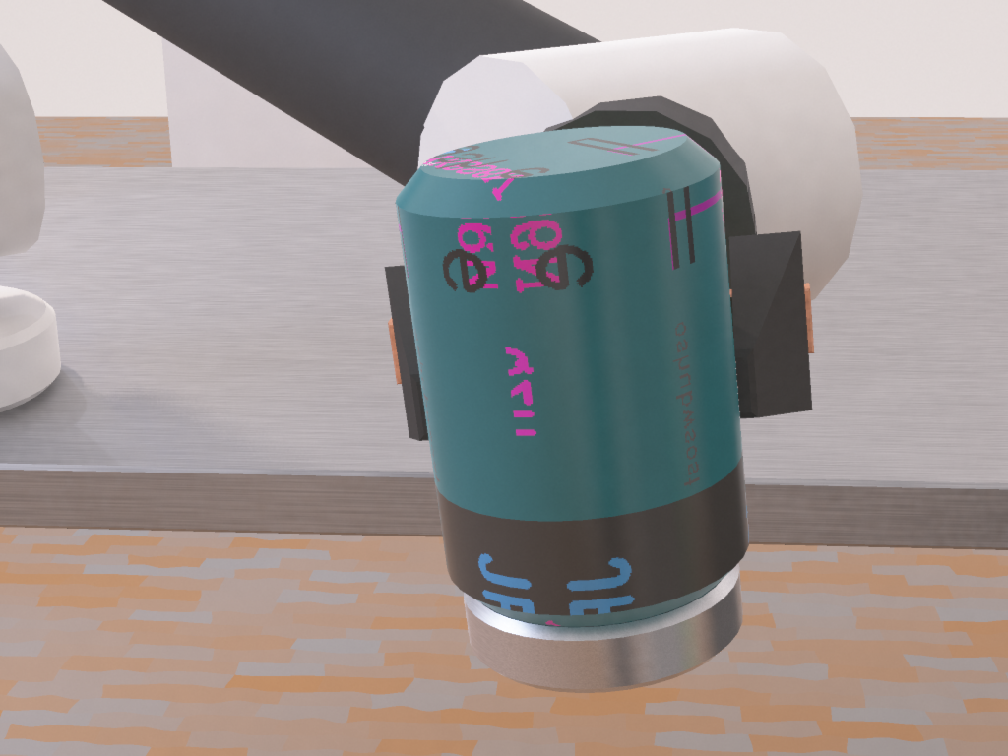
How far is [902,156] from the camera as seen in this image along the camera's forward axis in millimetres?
4807

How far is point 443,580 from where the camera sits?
211.9cm

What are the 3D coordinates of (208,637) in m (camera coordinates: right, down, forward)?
(-0.368, 0.322, 1.976)

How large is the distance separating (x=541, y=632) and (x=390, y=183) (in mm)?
925

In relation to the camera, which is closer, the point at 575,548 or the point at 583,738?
the point at 575,548

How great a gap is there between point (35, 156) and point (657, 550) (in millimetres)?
506

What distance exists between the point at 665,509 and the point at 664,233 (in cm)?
5.5

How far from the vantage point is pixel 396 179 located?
0.572m

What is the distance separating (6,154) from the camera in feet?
2.385

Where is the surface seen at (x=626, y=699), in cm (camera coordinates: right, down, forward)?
(14.0, 36.8, 182.2)

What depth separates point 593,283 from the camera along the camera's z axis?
11.69 inches

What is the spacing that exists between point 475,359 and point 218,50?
0.327m

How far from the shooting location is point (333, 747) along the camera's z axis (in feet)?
5.688

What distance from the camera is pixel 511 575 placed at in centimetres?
32.0

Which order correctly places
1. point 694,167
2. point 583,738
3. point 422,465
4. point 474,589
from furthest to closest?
1. point 583,738
2. point 422,465
3. point 474,589
4. point 694,167

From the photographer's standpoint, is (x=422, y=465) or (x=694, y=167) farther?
(x=422, y=465)

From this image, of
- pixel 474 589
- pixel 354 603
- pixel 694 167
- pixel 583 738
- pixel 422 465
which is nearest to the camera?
pixel 694 167

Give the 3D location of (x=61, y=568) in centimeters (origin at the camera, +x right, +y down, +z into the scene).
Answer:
(-60.3, 26.0, 216.9)

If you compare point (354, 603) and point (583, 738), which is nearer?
point (583, 738)

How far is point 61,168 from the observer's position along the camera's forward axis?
1295 mm

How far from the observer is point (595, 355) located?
0.987 feet

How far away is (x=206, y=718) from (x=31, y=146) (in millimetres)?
1176

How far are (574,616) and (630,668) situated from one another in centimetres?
1.7
